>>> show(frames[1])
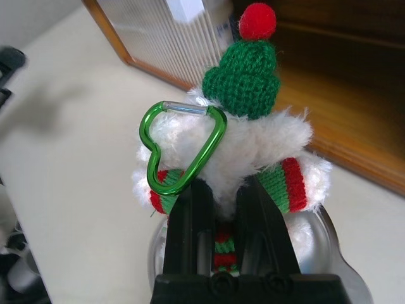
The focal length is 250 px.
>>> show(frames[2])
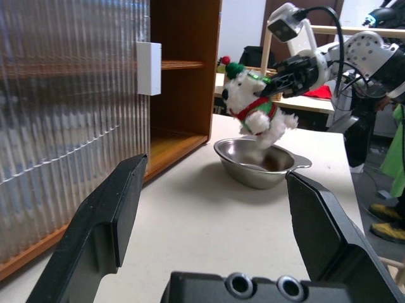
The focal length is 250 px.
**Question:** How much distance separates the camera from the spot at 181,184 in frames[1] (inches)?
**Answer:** 3.4 inches

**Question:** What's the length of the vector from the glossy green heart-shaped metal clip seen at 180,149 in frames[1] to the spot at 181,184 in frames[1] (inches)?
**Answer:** 0.7 inches

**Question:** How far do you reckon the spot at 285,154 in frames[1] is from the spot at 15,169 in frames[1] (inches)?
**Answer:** 17.9 inches

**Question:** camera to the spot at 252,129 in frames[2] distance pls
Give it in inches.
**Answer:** 14.5 inches

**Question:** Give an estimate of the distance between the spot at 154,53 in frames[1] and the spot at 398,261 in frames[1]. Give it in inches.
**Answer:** 13.0 inches

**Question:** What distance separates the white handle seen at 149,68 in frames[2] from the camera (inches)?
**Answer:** 10.7 inches

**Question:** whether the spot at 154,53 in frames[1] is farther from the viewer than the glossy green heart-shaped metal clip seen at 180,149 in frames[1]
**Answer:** Yes

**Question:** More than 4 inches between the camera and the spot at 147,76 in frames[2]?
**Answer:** Yes

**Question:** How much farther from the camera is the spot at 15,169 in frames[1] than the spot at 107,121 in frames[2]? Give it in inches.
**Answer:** 5.9 inches

